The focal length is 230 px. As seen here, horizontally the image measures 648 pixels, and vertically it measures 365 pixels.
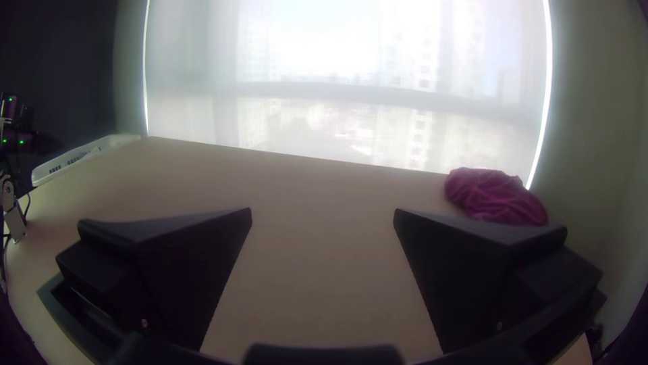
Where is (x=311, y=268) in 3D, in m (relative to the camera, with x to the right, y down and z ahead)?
(-0.015, 0.133, 0.249)

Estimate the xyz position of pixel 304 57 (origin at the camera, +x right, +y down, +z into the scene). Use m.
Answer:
(-0.071, -0.349, 0.775)

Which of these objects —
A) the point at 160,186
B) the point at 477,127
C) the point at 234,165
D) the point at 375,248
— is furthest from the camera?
the point at 477,127

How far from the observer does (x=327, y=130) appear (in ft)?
2.71

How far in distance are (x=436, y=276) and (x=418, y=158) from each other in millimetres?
741

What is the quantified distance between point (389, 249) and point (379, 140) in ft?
1.77

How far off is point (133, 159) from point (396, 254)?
73.8 cm

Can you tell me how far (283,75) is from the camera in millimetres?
816

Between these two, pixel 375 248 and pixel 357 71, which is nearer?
pixel 375 248

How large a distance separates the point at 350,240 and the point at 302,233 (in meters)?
0.07

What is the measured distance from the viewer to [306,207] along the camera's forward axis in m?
0.38

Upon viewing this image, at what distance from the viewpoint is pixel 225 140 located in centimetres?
96.3

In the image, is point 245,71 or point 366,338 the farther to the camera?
point 245,71

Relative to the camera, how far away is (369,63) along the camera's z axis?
723mm

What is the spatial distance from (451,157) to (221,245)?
797 millimetres

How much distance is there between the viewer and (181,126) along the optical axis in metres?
1.01

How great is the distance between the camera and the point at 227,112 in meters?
0.92

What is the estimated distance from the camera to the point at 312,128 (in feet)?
2.75

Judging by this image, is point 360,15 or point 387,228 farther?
point 360,15

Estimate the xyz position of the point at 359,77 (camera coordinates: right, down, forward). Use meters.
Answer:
(0.117, -0.262, 0.746)

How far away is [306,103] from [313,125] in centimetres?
8.5

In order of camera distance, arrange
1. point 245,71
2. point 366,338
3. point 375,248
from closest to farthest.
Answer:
point 366,338, point 375,248, point 245,71

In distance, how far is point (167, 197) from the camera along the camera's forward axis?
0.36m
